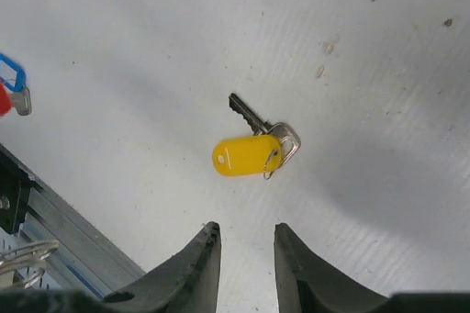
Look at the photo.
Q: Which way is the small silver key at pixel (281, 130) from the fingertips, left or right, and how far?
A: right: 18 mm
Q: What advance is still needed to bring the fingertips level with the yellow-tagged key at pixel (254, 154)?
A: ~65 mm
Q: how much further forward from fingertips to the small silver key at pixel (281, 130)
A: ~73 mm
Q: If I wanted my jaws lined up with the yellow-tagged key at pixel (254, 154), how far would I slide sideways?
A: right: 3 mm
